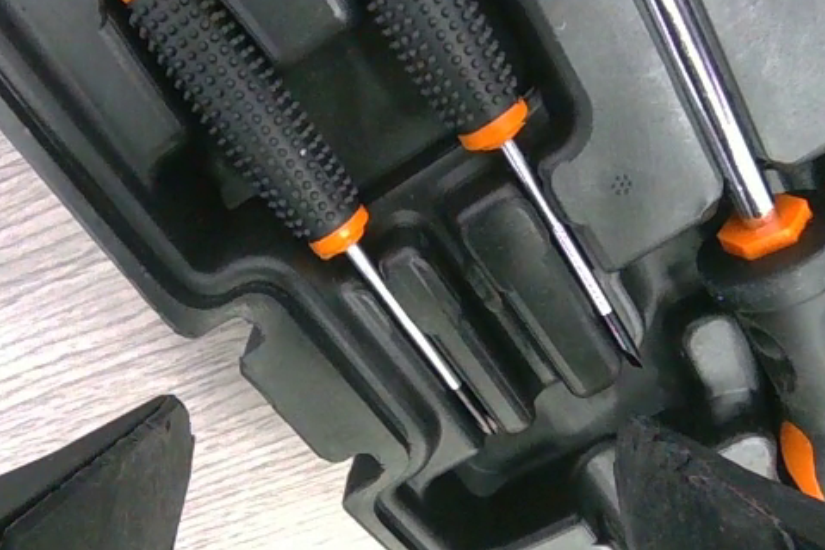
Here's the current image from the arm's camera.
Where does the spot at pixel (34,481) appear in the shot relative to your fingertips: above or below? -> The spot at pixel (34,481) appears below the fingertips in the shot.
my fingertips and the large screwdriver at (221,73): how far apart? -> Something like 0.076 meters.
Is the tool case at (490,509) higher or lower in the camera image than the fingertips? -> The tool case at (490,509) is lower in the camera image.
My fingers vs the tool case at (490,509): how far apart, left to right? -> 0.019 meters right to line up with the tool case.
